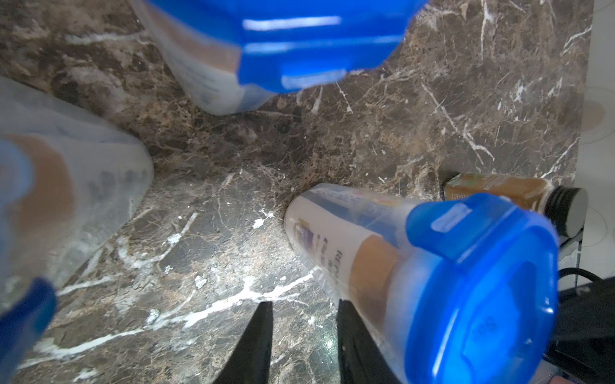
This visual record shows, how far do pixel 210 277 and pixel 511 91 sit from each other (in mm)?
432

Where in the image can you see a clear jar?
[382,266]

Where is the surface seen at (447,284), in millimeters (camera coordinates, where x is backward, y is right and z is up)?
(-63, 42, -25)

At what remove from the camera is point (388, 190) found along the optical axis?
0.24 meters

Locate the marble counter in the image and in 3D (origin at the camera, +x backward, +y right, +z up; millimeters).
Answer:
[206,199], at (-168, -76, -6)

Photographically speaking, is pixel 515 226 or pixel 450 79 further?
pixel 450 79

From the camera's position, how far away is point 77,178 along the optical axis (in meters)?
0.06

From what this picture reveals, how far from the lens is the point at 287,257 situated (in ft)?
0.67

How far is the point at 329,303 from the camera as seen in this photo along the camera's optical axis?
230mm

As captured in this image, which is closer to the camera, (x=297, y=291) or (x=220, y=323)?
(x=220, y=323)

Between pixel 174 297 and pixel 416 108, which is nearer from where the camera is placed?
pixel 174 297

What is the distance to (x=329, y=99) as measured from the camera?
0.638 ft

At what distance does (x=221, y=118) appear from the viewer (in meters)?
0.16

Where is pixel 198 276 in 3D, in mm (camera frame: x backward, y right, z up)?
(-174, -86, -64)

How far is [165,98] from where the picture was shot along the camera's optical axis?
148 mm

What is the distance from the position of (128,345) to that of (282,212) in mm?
149

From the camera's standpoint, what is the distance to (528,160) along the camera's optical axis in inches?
13.52

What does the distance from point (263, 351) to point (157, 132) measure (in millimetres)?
147

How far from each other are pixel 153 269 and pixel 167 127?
0.10m
